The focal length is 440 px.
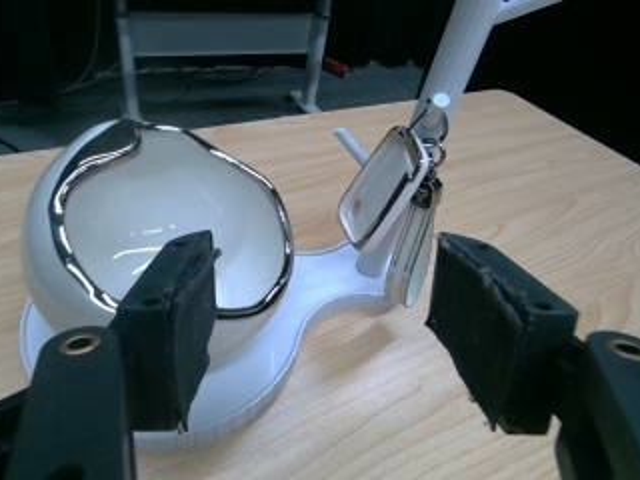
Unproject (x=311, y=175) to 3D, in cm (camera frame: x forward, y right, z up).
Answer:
(42.1, -1.0, 6.3)

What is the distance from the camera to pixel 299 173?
1.380ft

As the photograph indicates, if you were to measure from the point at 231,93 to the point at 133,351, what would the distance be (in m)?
2.015

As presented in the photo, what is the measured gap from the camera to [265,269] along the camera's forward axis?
0.247 metres

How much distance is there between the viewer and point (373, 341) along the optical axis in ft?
0.965

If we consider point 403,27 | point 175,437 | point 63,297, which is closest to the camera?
point 63,297

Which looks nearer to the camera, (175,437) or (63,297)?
(63,297)

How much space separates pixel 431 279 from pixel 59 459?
12.68 inches

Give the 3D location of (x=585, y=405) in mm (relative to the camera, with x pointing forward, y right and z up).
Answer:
(67, 39, -24)

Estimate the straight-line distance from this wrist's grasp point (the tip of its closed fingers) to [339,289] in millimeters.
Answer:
193

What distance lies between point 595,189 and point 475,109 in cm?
18.5

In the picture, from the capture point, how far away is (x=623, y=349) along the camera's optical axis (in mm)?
68

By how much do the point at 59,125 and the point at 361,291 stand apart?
1.635 m

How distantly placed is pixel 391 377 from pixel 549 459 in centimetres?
9.7

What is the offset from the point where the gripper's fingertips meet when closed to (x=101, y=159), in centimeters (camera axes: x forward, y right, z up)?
(6.4, -9.3, 4.2)

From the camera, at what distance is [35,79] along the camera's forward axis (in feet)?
4.233

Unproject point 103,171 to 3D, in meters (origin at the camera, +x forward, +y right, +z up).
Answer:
(0.179, -0.093, 0.030)

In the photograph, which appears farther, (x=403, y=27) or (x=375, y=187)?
(x=403, y=27)

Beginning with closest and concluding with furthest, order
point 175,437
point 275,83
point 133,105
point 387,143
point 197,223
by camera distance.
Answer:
1. point 175,437
2. point 387,143
3. point 197,223
4. point 133,105
5. point 275,83

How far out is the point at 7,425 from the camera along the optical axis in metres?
0.058

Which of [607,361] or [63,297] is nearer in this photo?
[607,361]

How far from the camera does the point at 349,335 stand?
0.964ft

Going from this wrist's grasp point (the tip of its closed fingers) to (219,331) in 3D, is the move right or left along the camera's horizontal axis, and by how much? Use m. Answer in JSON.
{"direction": "left", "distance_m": 0.045}

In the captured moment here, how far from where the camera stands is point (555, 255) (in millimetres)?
399

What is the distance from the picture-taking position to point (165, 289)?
0.243 feet

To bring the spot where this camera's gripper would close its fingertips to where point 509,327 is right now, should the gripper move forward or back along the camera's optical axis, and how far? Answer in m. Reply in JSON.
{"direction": "back", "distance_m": 0.037}

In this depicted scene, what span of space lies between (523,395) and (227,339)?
144 mm
